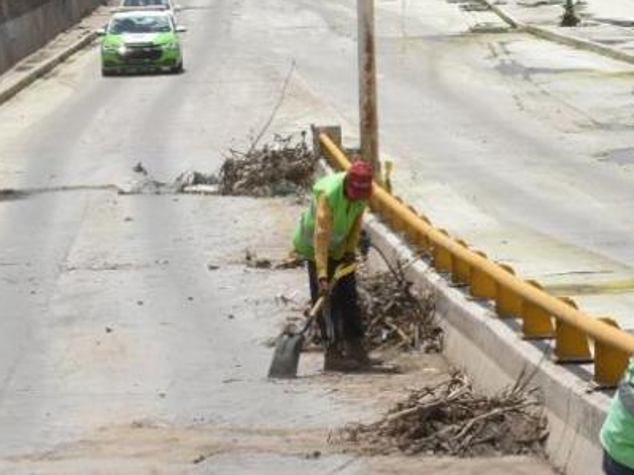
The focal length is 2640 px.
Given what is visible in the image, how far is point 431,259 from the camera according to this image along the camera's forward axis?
69.5 feet

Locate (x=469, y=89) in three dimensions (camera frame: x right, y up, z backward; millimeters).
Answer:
(3128, 3027, -54162)

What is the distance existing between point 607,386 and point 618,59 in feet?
155

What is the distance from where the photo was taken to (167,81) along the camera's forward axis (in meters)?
61.0

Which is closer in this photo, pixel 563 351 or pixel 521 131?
pixel 563 351

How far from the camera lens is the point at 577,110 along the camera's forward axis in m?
47.6

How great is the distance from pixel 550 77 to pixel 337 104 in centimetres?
539

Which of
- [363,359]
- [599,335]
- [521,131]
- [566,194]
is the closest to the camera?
[599,335]

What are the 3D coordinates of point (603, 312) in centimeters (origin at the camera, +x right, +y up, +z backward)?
(236, -62, -2170)

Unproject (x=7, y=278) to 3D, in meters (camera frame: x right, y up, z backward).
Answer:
(-3.19, -0.43, -27.20)

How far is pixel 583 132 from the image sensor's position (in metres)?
43.1

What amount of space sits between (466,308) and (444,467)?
3804 mm

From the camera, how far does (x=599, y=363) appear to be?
13.2m

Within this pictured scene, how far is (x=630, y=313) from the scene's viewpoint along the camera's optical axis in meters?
21.5

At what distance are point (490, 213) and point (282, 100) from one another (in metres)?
22.9

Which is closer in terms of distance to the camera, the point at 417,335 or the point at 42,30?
the point at 417,335

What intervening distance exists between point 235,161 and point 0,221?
4.60 m

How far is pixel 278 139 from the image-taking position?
39.5 metres

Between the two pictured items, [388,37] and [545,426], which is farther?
[388,37]

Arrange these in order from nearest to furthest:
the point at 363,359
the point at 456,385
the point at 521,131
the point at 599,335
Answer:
the point at 599,335 → the point at 456,385 → the point at 363,359 → the point at 521,131

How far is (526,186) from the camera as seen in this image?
35095 mm

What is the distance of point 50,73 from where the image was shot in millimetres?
65488

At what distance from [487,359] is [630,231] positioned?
40.4ft
